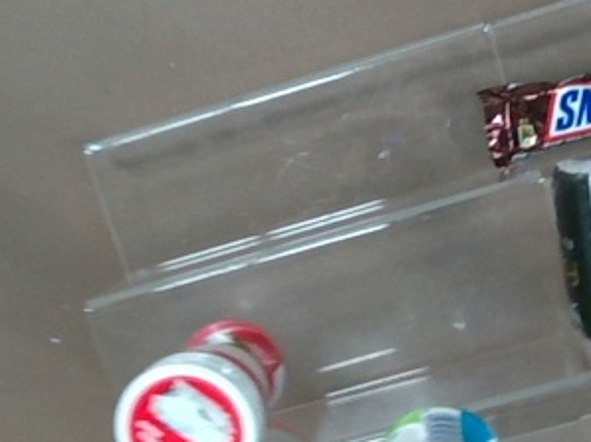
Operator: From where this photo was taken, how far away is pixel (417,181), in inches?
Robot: Pixel (417,181) sits about 17.3 in away.
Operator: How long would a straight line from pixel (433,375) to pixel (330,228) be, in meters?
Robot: Estimated: 0.105 m.
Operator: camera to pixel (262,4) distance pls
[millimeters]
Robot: Approximately 446 mm.
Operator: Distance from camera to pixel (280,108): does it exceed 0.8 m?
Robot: No.
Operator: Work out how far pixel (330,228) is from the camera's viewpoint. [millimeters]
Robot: About 449 mm.
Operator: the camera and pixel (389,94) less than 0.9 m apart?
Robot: Yes.
